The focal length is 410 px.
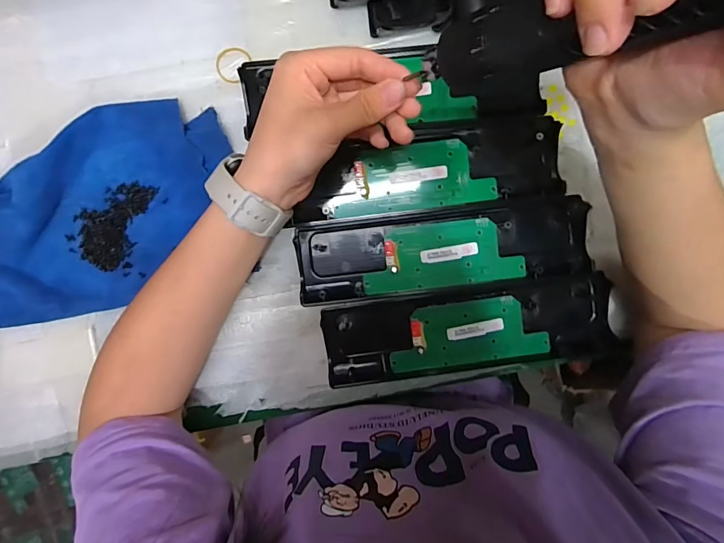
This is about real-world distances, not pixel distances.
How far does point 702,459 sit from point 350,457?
0.21 metres

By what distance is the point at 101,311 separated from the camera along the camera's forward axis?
0.36 m

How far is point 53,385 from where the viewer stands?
373 mm

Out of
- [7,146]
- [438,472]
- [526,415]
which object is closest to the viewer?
[438,472]

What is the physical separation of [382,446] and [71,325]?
0.961ft

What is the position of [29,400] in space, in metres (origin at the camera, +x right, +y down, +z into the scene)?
(-0.302, 0.117, 0.374)

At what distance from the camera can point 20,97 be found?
0.36 m

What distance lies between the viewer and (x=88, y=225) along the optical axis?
36.0 cm

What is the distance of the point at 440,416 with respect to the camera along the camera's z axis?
1.049 feet

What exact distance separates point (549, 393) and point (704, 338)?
981 millimetres

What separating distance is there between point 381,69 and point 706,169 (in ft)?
0.61

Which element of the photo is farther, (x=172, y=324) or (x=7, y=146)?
(x=7, y=146)

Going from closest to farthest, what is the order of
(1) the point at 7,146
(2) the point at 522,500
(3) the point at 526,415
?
(2) the point at 522,500 < (3) the point at 526,415 < (1) the point at 7,146

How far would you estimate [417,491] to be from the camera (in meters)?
0.27

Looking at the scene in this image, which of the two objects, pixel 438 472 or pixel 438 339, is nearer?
pixel 438 472

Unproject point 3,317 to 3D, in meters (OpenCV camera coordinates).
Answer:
(-0.310, 0.040, 0.357)

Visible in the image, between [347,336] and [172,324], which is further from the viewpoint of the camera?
[347,336]

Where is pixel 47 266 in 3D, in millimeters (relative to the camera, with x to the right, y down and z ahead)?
(-275, -4, 361)

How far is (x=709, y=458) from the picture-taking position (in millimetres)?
231

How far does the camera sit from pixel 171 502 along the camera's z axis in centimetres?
26.3

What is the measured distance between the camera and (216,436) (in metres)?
1.04

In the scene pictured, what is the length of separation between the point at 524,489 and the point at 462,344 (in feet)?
0.43

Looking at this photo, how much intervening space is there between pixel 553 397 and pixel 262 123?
1.17 meters
